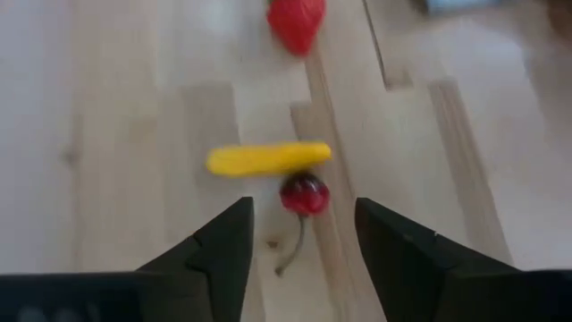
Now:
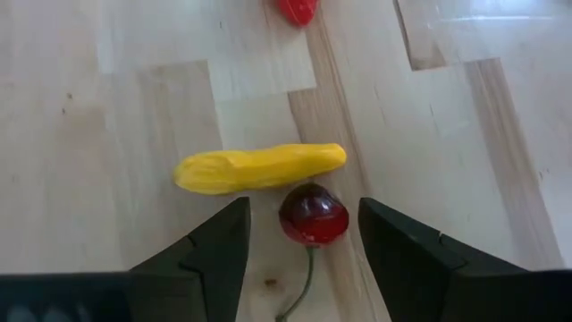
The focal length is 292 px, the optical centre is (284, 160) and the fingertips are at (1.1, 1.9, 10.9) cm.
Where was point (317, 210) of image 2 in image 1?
[307, 189]
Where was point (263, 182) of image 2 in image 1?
[269, 169]
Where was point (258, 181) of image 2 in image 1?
[266, 168]
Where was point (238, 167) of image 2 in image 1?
[251, 158]
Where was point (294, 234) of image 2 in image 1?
[290, 207]
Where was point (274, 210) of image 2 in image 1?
[276, 189]
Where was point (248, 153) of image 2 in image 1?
[259, 148]
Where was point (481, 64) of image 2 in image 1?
[441, 84]
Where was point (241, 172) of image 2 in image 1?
[254, 162]
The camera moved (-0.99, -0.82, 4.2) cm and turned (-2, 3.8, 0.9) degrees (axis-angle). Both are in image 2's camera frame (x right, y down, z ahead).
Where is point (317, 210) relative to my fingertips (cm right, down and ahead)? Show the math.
In image 1: (307, 189)
Lens distortion: small
Corrected for the turn = (307, 189) rotated by (2, -3.8, -0.9) degrees = (288, 178)
Parallax in y = 178 − 210 = -32 px
Pixels from centre = 178 − 160 = 18 px
Depth = (focal length × move down − pixels from centre × move ahead) / parallax = (292 × (-0.82) − 18 × 4.2) / (-32) = (-239.44 − 75.6) / (-32) = -315.04 / (-32) = 9.8 cm
Right of the camera = (x − centre x) × depth / focal length = (317 − 284) × 9.8 / 292 = 1.1 cm
Down from the camera = (y − centre y) × depth / focal length = (210 − 160) × 9.8 / 292 = 1.7 cm
Offset = (right, down, depth) − fingertips = (1.1, 1.7, 9.8) − (1.1, 1.9, 10.9) = (0.0, -0.2, -1.1) cm
Is that point where the fingertips would close? yes
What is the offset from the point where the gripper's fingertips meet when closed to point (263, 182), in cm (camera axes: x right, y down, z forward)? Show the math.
In image 1: (269, 169)
Lens distortion: small
Corrected for the turn = (269, 169) rotated by (2, -3.8, -0.9) degrees = (250, 159)
Parallax in y = 159 − 182 = -23 px
Pixels from centre = 159 − 160 = -1 px
Depth = (focal length × move down − pixels from centre × move ahead) / parallax = (292 × (-0.82) − (-1) × 4.2) / (-23) = (-239.44 − (-4.2)) / (-23) = -235.24 / (-23) = 10.2 cm
Right of the camera = (x − centre x) × depth / focal length = (263 − 284) × 10.2 / 292 = -0.7 cm
Down from the camera = (y − centre y) × depth / focal length = (182 − 160) × 10.2 / 292 = 0.8 cm
Offset = (right, down, depth) − fingertips = (-0.7, 0.8, 10.2) − (1.1, 1.9, 10.9) = (-1.8, -1.1, -0.7) cm
Is that point where the fingertips would close? maybe
